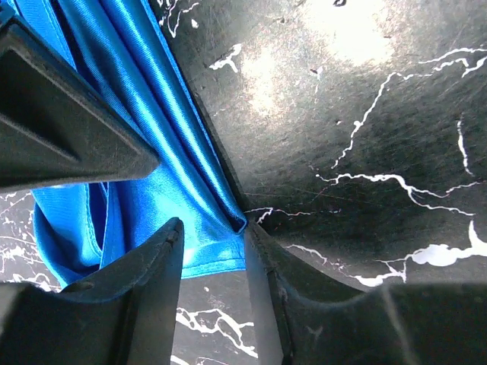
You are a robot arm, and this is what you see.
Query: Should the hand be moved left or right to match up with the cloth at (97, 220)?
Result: Left
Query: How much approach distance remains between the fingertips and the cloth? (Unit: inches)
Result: 1.0 inches
